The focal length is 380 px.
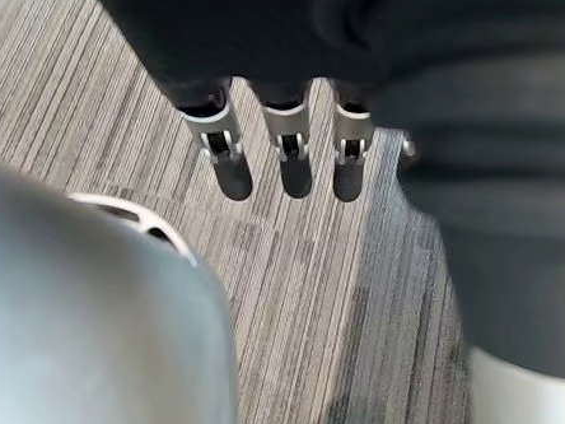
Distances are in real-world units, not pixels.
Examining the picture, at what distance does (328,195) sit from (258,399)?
0.323 meters

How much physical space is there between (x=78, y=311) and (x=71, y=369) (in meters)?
0.017

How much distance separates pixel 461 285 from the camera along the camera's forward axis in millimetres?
63

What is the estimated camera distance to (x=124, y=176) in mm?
577

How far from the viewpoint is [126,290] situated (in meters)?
0.135

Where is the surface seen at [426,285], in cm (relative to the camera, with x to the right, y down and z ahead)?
(23.9, 12.2, 61.1)

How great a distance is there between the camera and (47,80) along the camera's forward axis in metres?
0.595

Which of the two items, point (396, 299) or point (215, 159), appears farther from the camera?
point (396, 299)

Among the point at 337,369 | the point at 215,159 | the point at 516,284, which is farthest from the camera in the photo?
the point at 337,369

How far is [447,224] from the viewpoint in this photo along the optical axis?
0.193 ft

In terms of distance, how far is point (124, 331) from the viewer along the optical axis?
12.8cm

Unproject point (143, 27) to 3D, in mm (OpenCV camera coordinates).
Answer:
(-27, -36, 81)

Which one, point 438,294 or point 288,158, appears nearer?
point 288,158

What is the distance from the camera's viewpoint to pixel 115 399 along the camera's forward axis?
11.8 cm

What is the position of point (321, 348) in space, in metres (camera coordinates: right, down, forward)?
(0.058, 0.204, 0.563)

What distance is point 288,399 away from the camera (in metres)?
0.539

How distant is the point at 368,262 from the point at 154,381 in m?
0.510

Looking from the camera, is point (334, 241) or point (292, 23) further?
point (334, 241)

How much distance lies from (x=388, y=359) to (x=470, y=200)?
23.03 inches

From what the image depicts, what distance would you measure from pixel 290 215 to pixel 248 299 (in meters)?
0.144

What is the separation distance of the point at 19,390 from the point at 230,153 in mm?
100

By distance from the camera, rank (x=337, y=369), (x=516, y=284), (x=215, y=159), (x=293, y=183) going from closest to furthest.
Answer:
(x=516, y=284), (x=215, y=159), (x=293, y=183), (x=337, y=369)

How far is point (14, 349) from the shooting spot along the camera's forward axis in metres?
0.105
